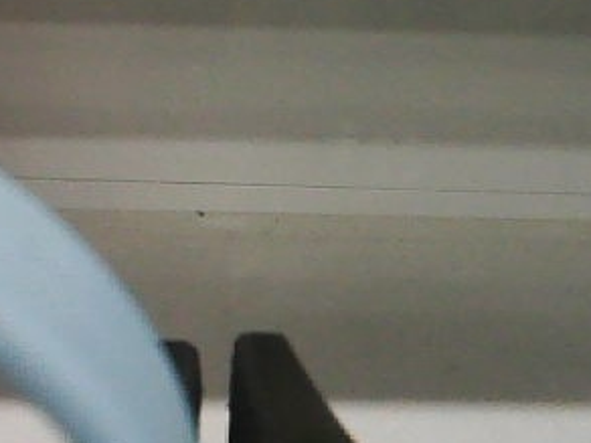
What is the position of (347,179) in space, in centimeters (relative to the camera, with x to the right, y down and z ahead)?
(3.4, -2.8, 66.4)

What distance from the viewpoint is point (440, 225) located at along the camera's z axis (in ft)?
2.089

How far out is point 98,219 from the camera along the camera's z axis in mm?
590

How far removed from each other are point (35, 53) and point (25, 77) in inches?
0.71

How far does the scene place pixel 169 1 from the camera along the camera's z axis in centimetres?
59.7

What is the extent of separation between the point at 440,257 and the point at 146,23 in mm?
227

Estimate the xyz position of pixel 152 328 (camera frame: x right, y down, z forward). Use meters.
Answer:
(-0.072, 0.054, 0.507)

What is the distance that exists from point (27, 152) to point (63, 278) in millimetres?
572

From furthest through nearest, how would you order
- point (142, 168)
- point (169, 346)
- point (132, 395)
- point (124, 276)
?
point (142, 168) > point (124, 276) > point (169, 346) > point (132, 395)

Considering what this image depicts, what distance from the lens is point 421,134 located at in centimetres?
65.5

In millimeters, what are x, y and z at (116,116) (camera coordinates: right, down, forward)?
(-115, -68, 633)

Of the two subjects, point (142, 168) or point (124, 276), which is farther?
point (142, 168)

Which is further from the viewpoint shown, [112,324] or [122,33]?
[122,33]

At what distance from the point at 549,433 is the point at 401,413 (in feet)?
0.215

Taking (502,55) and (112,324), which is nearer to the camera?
(112,324)

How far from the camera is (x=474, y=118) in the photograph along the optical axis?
65.2 cm

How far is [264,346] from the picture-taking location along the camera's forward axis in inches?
4.67

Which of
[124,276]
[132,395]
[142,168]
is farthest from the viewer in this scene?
[142,168]

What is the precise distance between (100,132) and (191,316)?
0.579ft

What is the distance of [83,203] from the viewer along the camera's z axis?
60.7 centimetres

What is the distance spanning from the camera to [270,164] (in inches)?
25.83

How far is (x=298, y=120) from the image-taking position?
2.112 ft

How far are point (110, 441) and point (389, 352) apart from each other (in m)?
0.439
